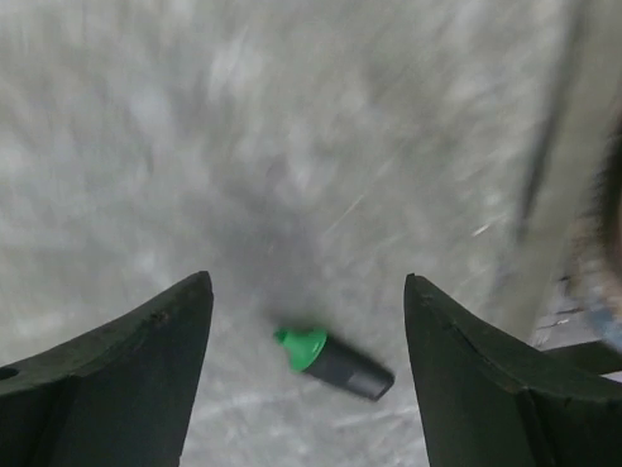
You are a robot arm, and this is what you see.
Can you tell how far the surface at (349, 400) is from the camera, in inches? Roughly 12.6 in from the viewpoint.
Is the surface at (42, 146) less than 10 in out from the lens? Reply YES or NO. YES.
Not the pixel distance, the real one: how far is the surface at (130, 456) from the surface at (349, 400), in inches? ~9.7 in
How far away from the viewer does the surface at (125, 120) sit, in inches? 7.4 in.
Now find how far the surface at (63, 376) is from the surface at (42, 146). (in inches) Just about 5.3 in.
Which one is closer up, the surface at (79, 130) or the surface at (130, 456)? I'd say the surface at (130, 456).
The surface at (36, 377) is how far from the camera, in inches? Its depth is about 2.9 in.
